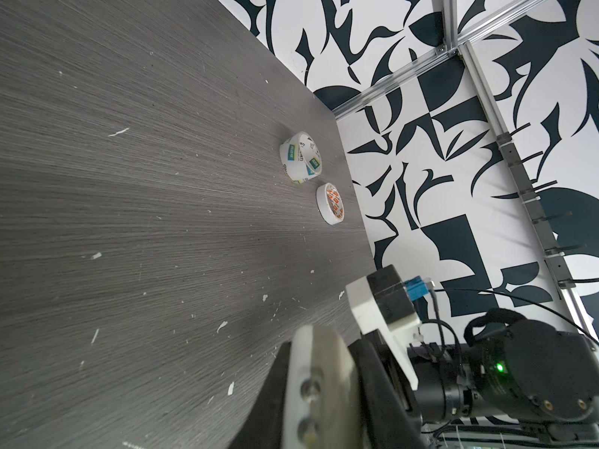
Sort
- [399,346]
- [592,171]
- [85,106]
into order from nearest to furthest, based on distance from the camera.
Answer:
1. [399,346]
2. [85,106]
3. [592,171]

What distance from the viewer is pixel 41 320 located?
0.189m

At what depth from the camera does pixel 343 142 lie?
0.923 meters

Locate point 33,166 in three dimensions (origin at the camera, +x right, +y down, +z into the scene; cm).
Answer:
(-19.6, -4.1, 20.6)

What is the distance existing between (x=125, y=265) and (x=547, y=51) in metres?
1.014

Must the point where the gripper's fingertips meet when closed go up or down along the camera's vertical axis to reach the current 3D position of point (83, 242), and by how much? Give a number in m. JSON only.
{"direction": "up", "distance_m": 0.034}

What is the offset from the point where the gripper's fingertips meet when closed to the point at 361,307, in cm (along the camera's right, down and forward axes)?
(3.9, 1.2, 9.4)

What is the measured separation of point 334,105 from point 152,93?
2.368 ft

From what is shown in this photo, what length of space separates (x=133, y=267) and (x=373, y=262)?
661 mm

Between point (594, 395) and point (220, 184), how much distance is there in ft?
1.282

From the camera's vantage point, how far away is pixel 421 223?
0.765m

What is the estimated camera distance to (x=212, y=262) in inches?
12.07

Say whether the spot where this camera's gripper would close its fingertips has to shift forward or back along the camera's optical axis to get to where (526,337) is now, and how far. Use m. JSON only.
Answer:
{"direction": "forward", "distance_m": 0.069}

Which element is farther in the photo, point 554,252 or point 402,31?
point 402,31

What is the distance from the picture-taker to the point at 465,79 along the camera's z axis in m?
0.705

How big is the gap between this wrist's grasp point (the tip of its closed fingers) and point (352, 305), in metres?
0.104

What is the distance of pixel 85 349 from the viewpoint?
0.202 metres

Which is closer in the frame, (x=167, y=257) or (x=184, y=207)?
(x=167, y=257)

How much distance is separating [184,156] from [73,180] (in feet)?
0.368

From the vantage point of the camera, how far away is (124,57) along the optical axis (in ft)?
0.944

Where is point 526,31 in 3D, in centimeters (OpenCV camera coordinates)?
(63.7, -50.9, 62.5)

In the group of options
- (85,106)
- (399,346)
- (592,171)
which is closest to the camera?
(399,346)

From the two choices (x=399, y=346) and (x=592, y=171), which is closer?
(x=399, y=346)

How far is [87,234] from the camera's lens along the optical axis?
0.221 meters

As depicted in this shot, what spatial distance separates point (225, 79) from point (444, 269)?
0.732 metres

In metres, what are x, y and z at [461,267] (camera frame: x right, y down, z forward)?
(0.479, 0.119, 0.702)

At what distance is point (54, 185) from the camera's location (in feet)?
0.697
